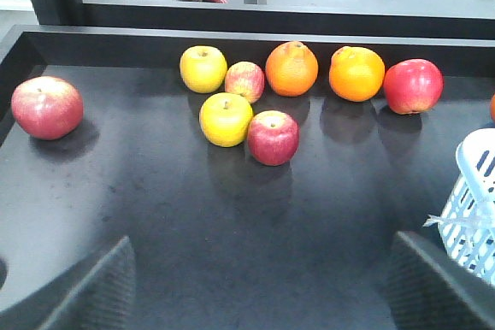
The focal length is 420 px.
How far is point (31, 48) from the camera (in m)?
0.740
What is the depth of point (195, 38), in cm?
74.3
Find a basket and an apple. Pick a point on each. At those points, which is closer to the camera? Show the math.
Basket: pixel (492, 213), depth ≈ 40.7 cm
Apple: pixel (46, 103), depth ≈ 59.2 cm
Comparison: 40.7 < 59.2
Closer to the camera: basket
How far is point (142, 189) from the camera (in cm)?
58.8
